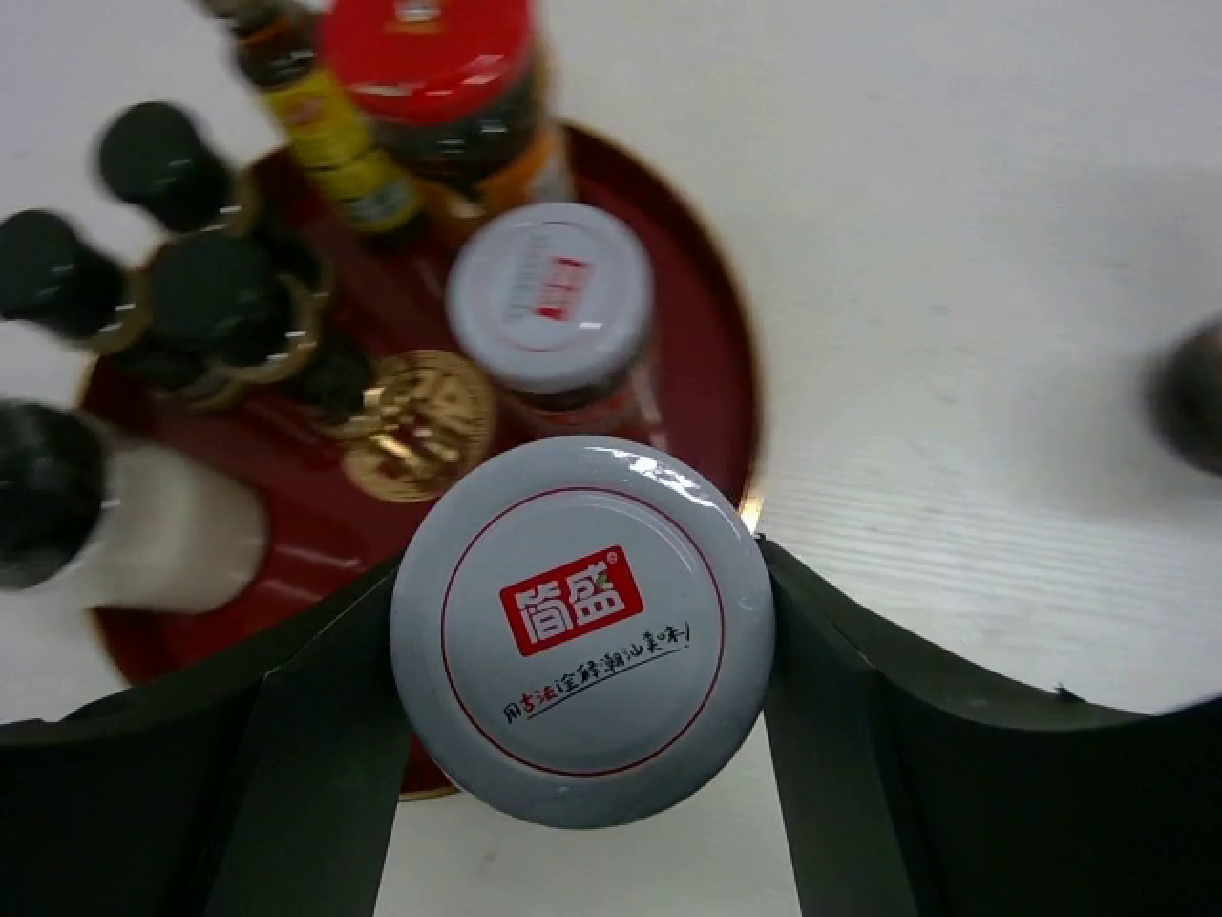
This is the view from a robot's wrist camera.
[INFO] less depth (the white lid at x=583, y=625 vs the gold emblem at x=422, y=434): white lid
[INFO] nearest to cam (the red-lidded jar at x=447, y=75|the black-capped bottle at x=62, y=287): red-lidded jar
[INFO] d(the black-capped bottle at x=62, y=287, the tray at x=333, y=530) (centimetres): 13
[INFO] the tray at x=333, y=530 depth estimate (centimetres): 32
